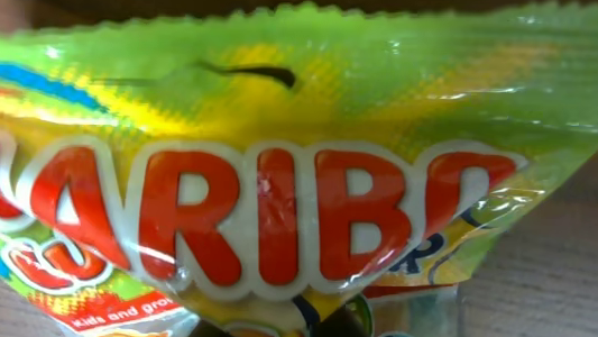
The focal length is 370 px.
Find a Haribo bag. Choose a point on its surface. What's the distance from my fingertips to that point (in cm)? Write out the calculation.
Where the fingertips would meet: at (269, 315), depth ≈ 9.5 cm
Haribo bag: at (255, 162), depth ≈ 6.4 cm
Ahead = object depth - fingertip depth = 6.4 - 9.5 = -3.1 cm
Right of the fingertips ≈ -0.2 cm
Down from the fingertips ≈ -3.8 cm
Distance = √(ahead² + right² + down²) = √((-3.1)² + (-0.2)² + (-3.8)²) = 4.9 cm
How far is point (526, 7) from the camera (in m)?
0.078
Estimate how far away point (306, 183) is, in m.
0.064
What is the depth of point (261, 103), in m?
0.074
